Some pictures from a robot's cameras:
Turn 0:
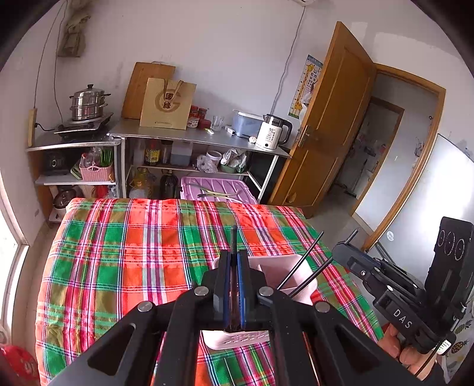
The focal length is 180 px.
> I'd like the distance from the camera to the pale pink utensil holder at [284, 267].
10.8 in
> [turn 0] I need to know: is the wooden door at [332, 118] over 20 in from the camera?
yes
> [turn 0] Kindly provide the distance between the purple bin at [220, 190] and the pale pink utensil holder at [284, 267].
44.0 in
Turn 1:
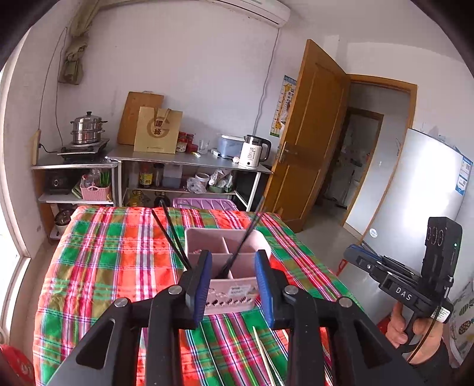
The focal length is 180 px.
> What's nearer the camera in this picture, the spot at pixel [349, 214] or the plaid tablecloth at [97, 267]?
the plaid tablecloth at [97, 267]
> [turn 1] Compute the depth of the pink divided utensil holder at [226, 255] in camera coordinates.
12.0 in
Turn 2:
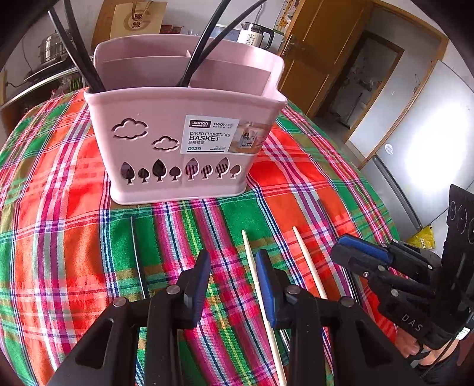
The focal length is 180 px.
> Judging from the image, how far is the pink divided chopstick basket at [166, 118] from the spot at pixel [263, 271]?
4.3 in
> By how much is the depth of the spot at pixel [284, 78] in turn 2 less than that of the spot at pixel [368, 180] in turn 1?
47.2 in
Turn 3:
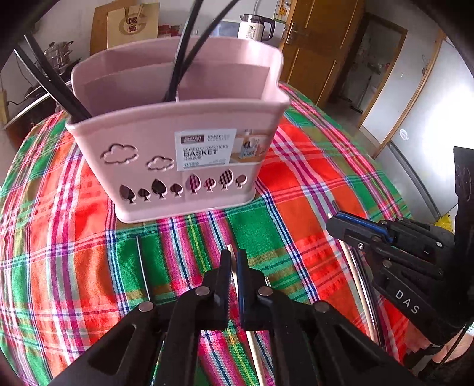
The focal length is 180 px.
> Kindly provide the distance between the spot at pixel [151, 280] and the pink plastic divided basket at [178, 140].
4.3 in
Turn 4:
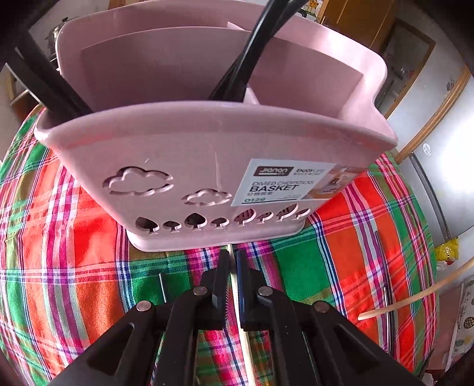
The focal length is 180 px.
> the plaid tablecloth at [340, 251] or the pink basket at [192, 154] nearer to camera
the pink basket
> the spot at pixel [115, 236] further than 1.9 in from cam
yes
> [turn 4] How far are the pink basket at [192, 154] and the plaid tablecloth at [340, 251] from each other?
6.1 in
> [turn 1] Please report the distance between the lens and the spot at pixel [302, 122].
51.5 in
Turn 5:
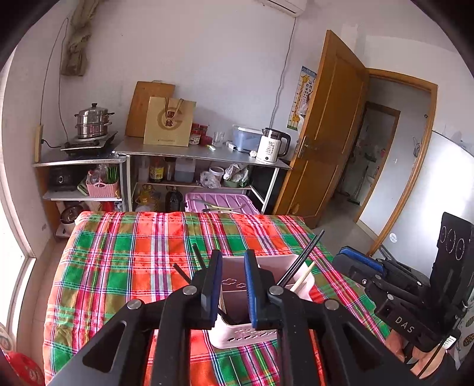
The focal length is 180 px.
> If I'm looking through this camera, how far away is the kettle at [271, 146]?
45.5 in
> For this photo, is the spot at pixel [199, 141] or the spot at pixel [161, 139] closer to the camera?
the spot at pixel [161, 139]
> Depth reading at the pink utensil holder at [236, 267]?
10.5 in
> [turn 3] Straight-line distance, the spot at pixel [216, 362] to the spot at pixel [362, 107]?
166.4 in
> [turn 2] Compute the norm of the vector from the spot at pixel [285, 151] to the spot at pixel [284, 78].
47.4 in
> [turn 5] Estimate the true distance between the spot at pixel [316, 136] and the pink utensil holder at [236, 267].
52.7 in
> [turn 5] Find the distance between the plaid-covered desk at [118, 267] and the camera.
12.6 in
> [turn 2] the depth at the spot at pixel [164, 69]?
4.0 in
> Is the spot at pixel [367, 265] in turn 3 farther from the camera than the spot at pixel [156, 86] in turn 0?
no
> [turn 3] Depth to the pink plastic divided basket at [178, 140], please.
4.0 in
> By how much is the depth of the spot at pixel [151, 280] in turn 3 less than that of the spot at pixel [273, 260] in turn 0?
5.1 in
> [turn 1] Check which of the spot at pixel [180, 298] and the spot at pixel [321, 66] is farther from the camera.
the spot at pixel [321, 66]
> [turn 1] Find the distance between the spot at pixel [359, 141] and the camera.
113.1 in
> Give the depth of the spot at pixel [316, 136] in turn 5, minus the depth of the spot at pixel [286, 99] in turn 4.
46.1 in
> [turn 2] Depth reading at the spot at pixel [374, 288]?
3.9 in
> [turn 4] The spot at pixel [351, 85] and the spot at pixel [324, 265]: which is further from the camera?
the spot at pixel [324, 265]
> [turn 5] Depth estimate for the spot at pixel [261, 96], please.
53.4 in
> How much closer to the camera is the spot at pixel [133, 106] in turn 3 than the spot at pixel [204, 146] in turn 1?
52.5 in
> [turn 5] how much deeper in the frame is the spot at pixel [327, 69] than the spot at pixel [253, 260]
32.7 in
